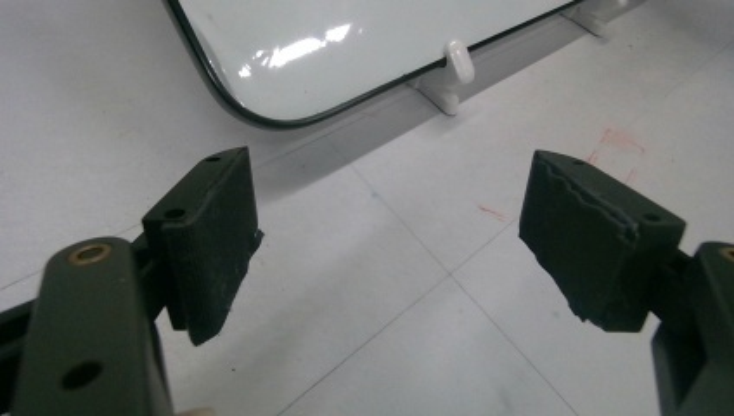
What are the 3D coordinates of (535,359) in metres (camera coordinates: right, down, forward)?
(0.067, 0.060, 0.147)

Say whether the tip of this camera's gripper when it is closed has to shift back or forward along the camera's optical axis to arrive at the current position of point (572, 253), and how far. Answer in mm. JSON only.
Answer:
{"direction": "back", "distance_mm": 20}

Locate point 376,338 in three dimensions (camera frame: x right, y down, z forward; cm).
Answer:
(0.4, 4.9, 14.3)

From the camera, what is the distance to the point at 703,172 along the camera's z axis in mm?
226

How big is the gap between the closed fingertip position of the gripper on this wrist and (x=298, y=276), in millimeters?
63

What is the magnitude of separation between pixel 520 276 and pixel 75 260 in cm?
15.8

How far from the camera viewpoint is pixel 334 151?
0.622 ft

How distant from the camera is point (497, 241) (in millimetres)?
175

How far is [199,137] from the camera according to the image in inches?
7.12

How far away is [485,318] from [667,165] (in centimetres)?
16.5

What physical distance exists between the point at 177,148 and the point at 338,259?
9.3 cm

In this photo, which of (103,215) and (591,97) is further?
(591,97)

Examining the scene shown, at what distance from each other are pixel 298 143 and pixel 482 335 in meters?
0.122

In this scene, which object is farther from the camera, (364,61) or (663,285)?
(364,61)

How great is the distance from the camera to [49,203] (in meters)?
0.151

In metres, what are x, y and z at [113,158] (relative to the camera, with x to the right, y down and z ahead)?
(-0.114, -0.022, 0.167)

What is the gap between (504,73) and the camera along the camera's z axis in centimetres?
24.8

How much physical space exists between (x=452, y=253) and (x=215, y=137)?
12.5 cm

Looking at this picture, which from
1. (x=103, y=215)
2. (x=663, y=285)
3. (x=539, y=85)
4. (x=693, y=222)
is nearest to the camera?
(x=663, y=285)

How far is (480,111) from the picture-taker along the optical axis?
223mm

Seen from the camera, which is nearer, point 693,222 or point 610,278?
point 610,278

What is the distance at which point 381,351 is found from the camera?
140 mm

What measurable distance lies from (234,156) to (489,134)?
159 millimetres

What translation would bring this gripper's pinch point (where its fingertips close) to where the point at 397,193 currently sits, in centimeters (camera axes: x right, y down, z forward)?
(1.0, -0.3, 7.4)

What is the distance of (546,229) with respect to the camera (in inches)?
3.81

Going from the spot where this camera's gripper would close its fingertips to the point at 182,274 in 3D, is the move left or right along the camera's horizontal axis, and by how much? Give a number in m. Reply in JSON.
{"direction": "left", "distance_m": 0.041}

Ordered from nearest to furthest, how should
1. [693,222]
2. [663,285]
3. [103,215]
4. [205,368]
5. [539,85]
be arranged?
[663,285] < [205,368] < [103,215] < [693,222] < [539,85]
